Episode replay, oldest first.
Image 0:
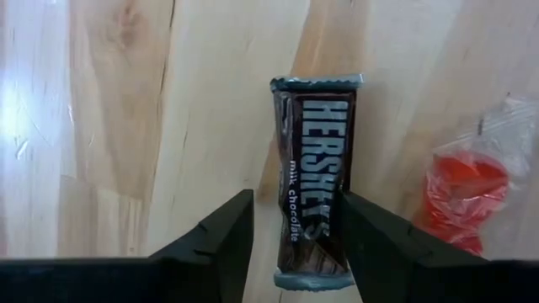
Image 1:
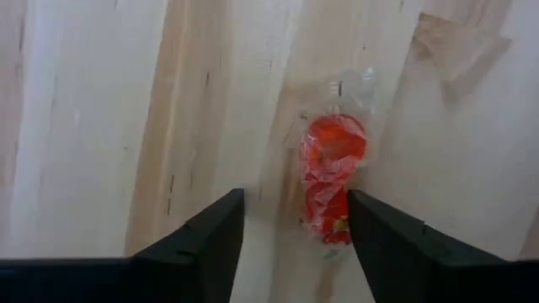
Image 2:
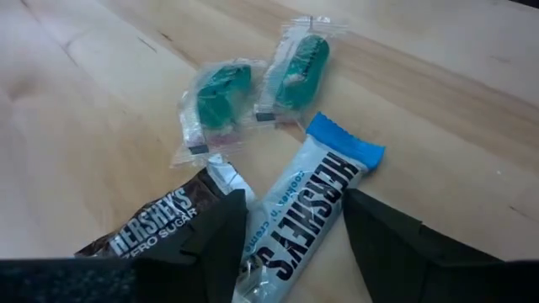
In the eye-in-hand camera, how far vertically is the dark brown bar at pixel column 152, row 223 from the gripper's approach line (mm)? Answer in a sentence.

Go 6 mm down.

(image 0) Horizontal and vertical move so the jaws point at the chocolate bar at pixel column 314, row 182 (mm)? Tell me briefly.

5 mm right and 14 mm up in the gripper frame.

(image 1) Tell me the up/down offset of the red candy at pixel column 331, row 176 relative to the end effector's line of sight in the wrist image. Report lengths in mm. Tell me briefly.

12 mm up relative to the gripper axis.

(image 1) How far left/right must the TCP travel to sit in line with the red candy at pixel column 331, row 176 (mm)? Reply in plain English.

12 mm right to line up with the red candy at pixel column 331, row 176.

